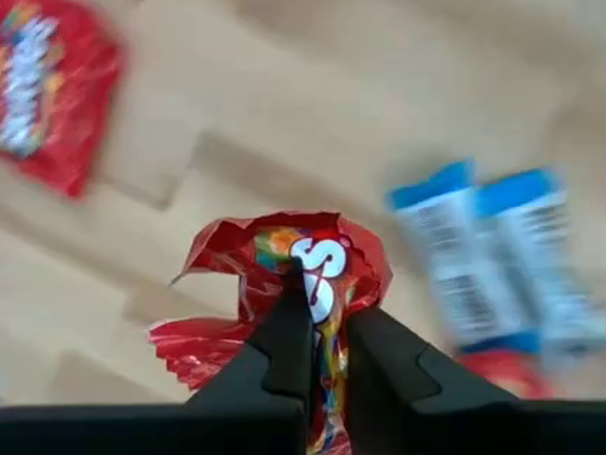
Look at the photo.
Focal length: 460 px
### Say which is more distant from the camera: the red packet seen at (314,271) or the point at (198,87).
the point at (198,87)

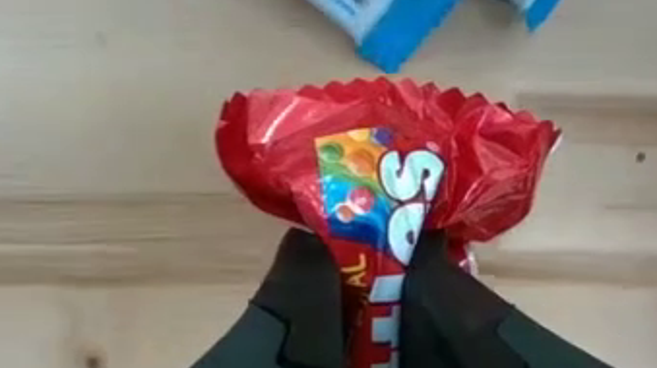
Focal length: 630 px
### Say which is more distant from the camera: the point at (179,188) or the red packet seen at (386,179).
the point at (179,188)

